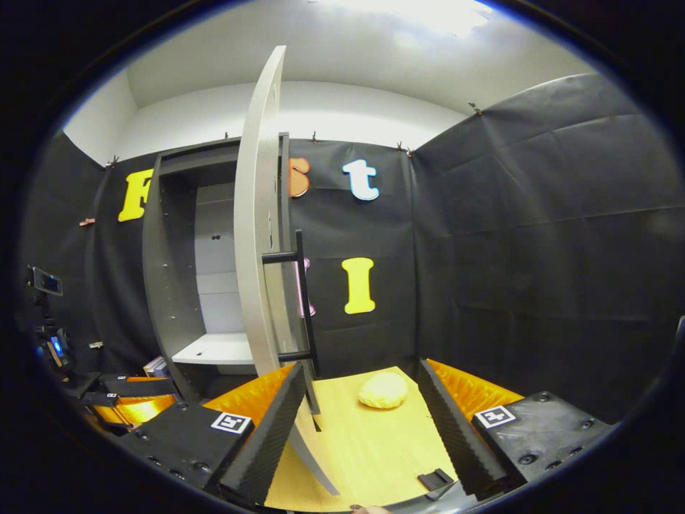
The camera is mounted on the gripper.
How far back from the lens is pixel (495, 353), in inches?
I'd estimate 26.8 inches.

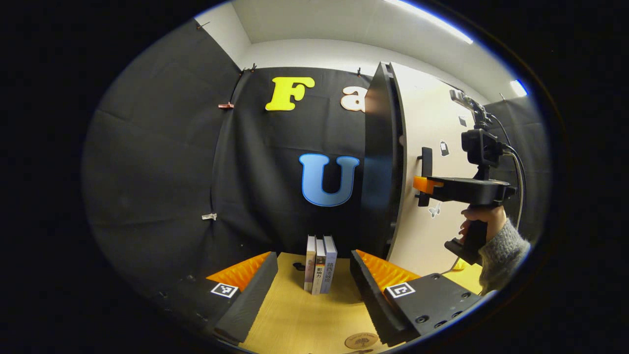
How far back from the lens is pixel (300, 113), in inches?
I'd estimate 34.7 inches.

